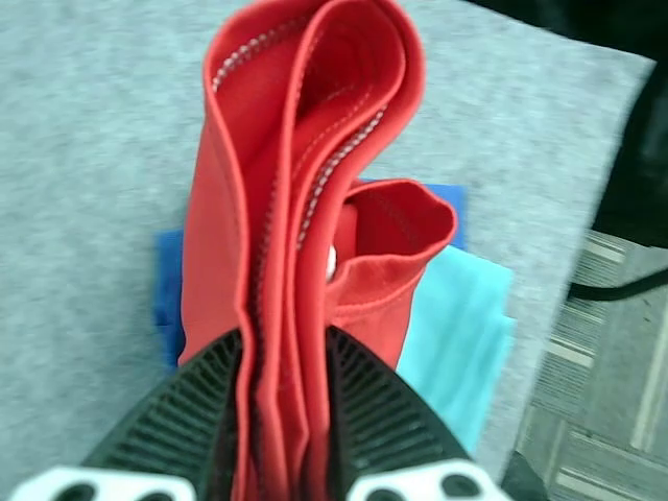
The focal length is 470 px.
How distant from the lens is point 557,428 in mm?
1000

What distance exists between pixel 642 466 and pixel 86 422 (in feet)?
3.706

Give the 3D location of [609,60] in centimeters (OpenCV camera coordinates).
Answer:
(18.2, -12.2, 31.0)

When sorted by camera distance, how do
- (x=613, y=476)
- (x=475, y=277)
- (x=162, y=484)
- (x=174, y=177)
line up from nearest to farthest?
1. (x=162, y=484)
2. (x=475, y=277)
3. (x=174, y=177)
4. (x=613, y=476)

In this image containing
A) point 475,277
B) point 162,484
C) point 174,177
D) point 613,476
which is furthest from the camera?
point 613,476

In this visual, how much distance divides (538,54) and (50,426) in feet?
1.243

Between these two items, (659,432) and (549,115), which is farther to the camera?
(659,432)

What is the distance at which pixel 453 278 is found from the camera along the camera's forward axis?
26.2cm

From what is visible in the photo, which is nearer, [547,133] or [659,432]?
[547,133]

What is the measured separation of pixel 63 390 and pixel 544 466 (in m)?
1.003

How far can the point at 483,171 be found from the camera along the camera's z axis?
300 millimetres

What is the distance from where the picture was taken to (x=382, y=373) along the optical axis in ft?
0.342

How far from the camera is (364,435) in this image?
0.086m

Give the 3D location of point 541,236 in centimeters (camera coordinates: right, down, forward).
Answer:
(13.1, -0.6, 29.4)

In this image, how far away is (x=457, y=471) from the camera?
76 millimetres

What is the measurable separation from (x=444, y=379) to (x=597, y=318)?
93.7 centimetres

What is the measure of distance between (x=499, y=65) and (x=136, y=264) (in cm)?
26.4

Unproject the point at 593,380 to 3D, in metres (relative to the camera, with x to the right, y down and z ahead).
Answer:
(0.561, 0.284, 1.012)

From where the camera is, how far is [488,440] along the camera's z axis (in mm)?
276

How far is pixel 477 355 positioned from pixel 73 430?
0.772ft

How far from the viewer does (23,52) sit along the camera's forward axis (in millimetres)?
316

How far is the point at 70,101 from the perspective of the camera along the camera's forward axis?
31.0cm

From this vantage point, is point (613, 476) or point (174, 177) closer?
point (174, 177)
